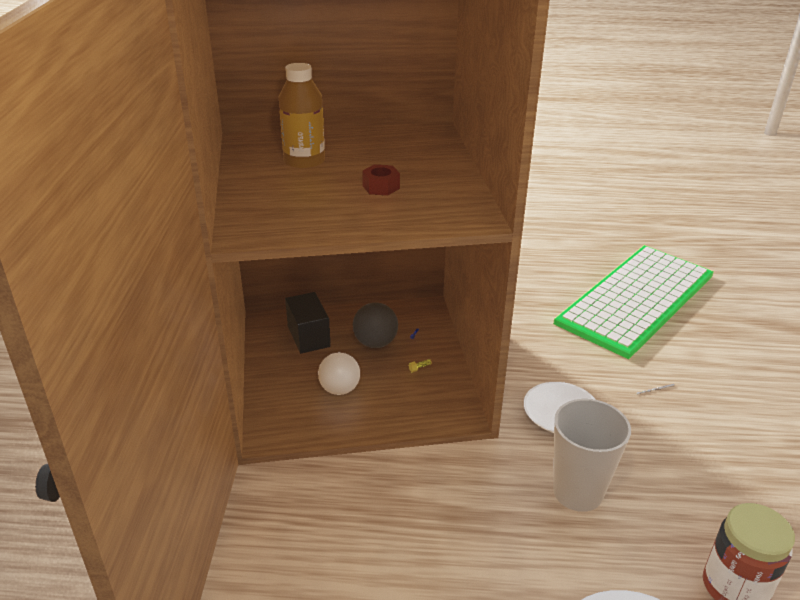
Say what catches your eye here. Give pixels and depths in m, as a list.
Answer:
- box (308, 322): 1.091 m
- jar (749, 554): 0.745 m

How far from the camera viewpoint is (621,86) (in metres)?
2.098

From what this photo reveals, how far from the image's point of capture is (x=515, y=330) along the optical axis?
1.186m

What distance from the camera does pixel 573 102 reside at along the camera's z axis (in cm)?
199.4

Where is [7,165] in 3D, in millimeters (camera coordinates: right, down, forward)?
(-205, -70, 401)

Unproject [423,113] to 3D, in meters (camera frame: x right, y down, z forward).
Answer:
(0.032, -0.258, 1.060)

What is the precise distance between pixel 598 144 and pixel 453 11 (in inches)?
34.58

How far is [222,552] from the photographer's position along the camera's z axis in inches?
33.36

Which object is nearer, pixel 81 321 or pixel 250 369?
pixel 81 321

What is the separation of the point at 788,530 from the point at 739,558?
0.186ft

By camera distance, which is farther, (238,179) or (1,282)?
(238,179)

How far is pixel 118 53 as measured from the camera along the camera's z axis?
54.1 centimetres

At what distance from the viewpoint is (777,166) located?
1686mm

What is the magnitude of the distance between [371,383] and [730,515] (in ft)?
1.591

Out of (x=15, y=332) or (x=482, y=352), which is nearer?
(x=15, y=332)

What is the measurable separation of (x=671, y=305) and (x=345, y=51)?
0.644 meters

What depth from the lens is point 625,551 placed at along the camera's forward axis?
0.854 metres

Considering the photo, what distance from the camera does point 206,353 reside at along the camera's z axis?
2.595 feet
